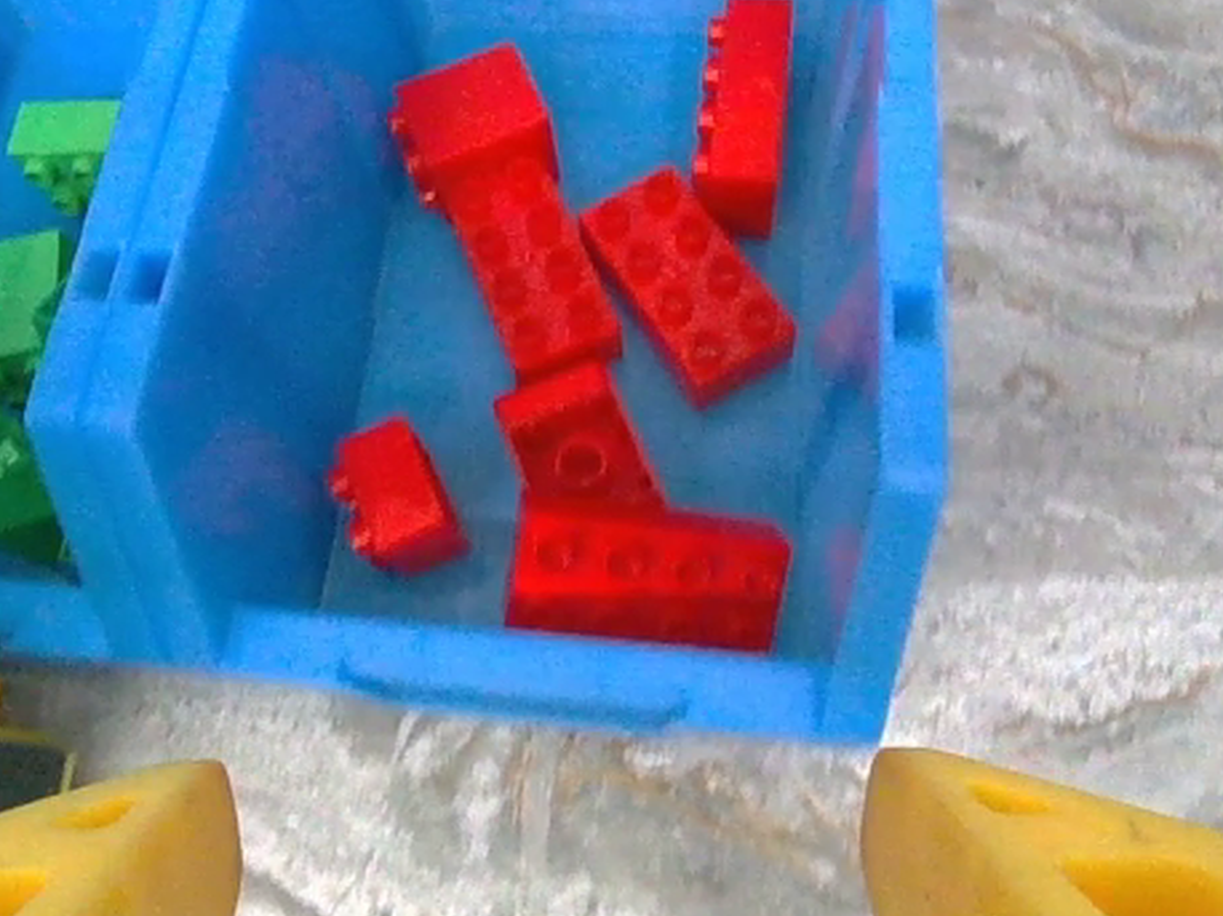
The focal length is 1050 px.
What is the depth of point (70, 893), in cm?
6.7
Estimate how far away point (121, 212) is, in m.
0.207
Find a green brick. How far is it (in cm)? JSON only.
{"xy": [60, 142], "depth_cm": 31.5}
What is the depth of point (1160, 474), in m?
0.272
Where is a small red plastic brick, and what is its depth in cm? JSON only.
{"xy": [711, 316], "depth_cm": 28.1}
